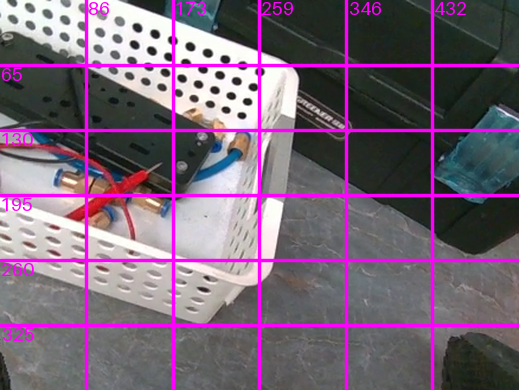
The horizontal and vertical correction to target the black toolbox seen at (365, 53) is 11 centimetres right and 2 centimetres up.
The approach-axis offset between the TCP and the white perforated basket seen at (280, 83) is 31 centimetres.
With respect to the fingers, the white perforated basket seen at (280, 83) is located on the right.
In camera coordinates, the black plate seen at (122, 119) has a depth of 37 centimetres.
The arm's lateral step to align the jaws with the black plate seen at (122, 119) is 7 centimetres left.
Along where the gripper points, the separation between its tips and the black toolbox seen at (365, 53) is 28 centimetres.
